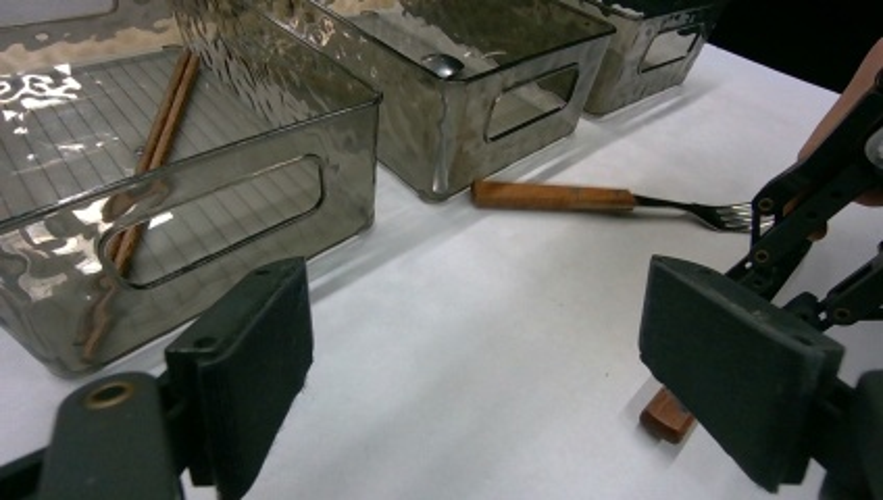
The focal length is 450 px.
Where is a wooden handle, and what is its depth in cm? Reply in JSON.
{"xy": [494, 194], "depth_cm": 26.3}
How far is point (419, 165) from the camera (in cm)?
25.4
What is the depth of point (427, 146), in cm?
23.9
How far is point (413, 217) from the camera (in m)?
0.255
